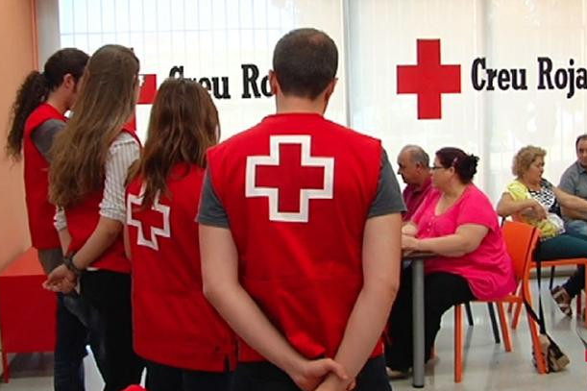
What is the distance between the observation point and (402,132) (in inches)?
199

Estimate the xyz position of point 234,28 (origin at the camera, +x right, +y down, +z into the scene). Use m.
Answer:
(-0.37, -1.06, 4.88)

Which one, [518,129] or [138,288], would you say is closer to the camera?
[138,288]

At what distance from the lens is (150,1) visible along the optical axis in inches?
190

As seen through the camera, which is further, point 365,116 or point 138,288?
point 365,116

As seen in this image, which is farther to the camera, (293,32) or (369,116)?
(369,116)

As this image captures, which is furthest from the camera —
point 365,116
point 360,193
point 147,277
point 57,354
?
point 365,116

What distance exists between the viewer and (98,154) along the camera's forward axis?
1917 mm

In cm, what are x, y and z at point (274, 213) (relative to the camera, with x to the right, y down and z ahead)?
(-3, 3, 127)

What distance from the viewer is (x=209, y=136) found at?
1789 mm

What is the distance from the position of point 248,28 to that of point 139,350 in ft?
11.1

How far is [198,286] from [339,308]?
1.69 ft

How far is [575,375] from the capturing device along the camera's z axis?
335 centimetres

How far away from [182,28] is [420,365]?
2680 millimetres

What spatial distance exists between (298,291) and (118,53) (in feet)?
3.18

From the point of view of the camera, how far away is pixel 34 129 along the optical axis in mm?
2222

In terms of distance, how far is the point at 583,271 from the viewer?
4.28 meters

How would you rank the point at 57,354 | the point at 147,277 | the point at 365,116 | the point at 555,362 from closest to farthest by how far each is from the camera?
the point at 147,277 < the point at 57,354 < the point at 555,362 < the point at 365,116

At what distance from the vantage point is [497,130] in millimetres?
5117

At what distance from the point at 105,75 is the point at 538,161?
2.93m

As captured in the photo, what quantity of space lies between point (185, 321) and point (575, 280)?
3219 mm

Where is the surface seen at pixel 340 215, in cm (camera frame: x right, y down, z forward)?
(8, 3, 127)

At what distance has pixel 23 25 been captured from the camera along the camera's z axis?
4468mm
